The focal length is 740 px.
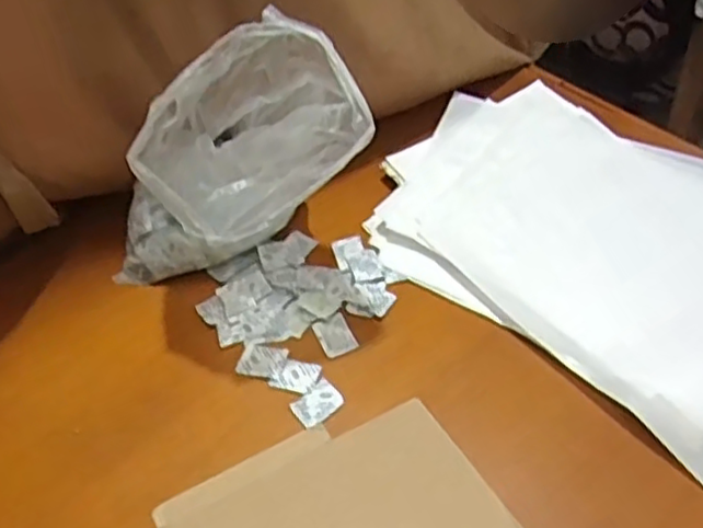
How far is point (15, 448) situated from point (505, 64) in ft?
2.022

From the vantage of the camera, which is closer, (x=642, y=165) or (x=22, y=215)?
(x=22, y=215)

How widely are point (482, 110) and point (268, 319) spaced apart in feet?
1.072

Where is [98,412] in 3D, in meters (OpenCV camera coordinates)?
(-0.211, 0.123, 0.615)

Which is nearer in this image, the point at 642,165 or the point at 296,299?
the point at 296,299

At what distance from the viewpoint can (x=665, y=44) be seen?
1617 millimetres

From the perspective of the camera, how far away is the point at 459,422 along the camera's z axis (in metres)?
0.594

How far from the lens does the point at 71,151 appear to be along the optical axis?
26.51 inches

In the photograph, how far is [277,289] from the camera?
2.205ft

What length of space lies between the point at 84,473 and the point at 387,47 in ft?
1.479

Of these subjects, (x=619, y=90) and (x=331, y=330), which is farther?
(x=619, y=90)

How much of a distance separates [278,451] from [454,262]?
248 mm

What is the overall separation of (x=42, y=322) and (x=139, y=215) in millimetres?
137

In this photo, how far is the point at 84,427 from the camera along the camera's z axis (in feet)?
1.998

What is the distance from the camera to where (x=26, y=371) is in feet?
2.124

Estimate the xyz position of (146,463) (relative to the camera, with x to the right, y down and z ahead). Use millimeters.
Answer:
(-164, 160, 591)

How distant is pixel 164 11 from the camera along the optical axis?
61.0 cm

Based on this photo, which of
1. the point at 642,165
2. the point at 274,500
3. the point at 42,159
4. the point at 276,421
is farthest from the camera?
the point at 642,165

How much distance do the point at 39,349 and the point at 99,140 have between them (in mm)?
196

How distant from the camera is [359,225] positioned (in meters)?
0.727

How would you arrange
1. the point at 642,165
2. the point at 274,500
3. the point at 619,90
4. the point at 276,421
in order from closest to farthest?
the point at 274,500
the point at 276,421
the point at 642,165
the point at 619,90

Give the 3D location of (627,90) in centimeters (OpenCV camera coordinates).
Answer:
(68.1, -42.7, 182.3)

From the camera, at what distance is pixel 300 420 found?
0.599 meters
